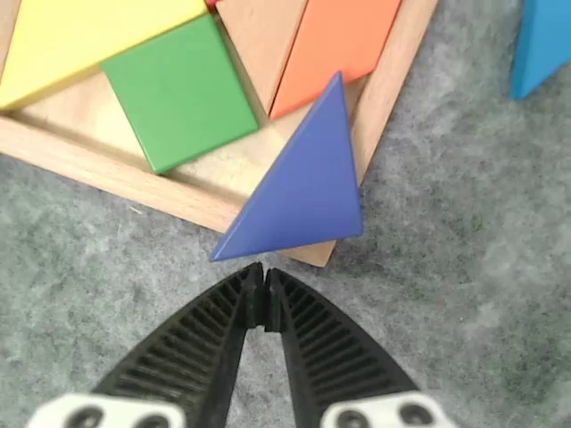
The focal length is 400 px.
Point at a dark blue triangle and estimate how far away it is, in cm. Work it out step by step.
Pixel: (304, 183)
Edges: (272, 164), (362, 225)
Apparent size = sqrt((362 - 272)^2 + (225 - 164)^2) = 109 px
Actual size ≈ 3.2 cm
Depth = focal length * actual size / apparent size = 400 * 3.2 / 109 = 11.7 cm
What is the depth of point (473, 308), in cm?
14.6
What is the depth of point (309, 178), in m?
0.118
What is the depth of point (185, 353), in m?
0.089
